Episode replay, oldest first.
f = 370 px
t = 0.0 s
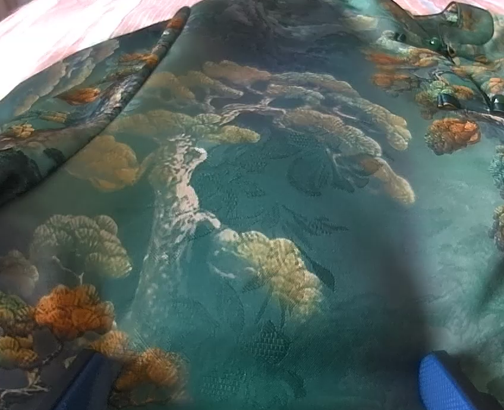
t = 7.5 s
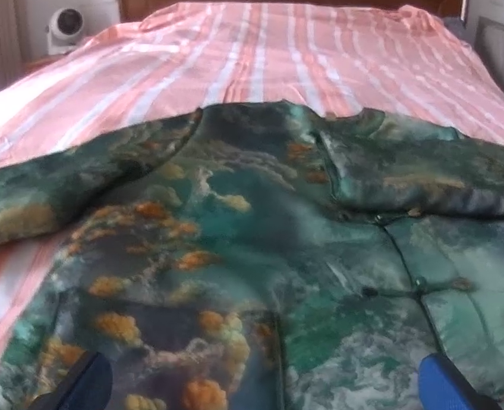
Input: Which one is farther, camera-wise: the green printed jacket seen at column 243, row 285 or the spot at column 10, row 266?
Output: the spot at column 10, row 266
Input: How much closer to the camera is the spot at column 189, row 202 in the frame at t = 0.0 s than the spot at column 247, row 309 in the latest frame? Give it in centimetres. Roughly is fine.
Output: 10 cm
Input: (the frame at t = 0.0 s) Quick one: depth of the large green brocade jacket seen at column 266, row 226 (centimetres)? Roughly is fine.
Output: 11 cm
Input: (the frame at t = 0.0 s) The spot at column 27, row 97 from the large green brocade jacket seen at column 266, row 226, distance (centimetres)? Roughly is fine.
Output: 19 cm
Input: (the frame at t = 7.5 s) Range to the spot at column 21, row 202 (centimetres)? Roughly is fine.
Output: 28 cm
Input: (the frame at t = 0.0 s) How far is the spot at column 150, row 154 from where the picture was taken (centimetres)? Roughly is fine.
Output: 13 cm
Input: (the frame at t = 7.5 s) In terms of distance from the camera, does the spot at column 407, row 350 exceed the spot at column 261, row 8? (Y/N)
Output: N
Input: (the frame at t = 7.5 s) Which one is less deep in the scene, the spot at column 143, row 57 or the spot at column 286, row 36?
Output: the spot at column 143, row 57
